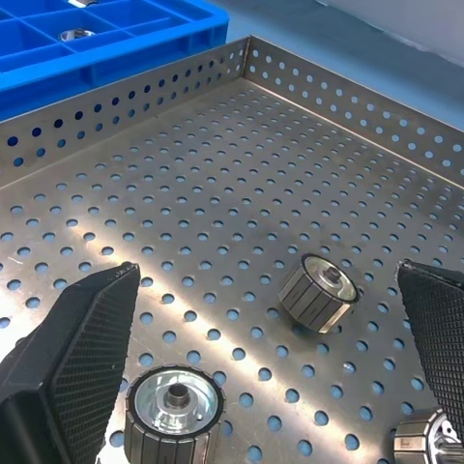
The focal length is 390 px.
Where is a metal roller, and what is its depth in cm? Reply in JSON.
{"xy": [175, 403], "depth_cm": 14.1}
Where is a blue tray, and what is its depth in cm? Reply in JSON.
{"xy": [54, 70], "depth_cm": 24.1}
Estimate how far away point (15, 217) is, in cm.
22.7
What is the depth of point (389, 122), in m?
0.337
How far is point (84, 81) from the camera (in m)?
0.269
